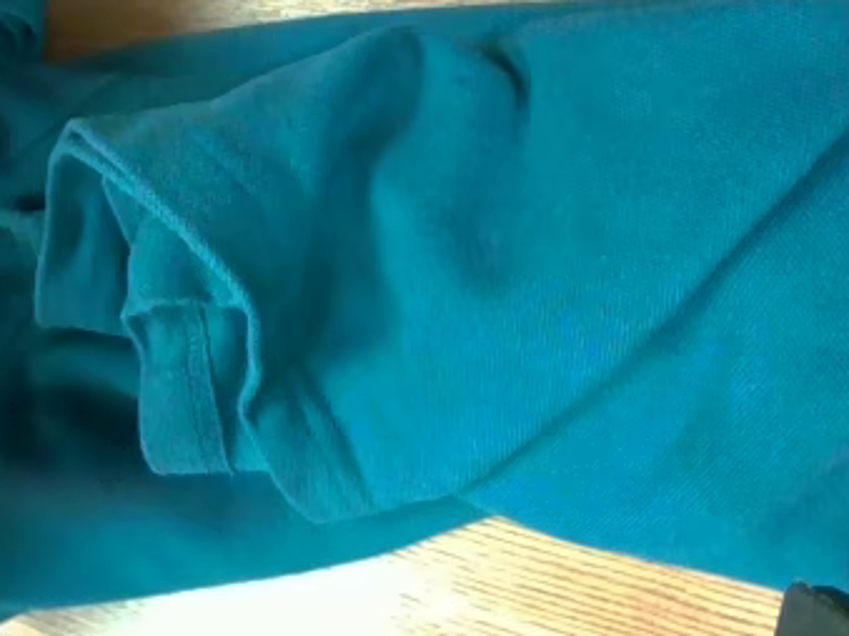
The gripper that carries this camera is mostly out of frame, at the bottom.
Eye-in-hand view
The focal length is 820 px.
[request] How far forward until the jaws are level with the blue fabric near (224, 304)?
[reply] 4.4 in
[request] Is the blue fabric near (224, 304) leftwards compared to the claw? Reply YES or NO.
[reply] YES
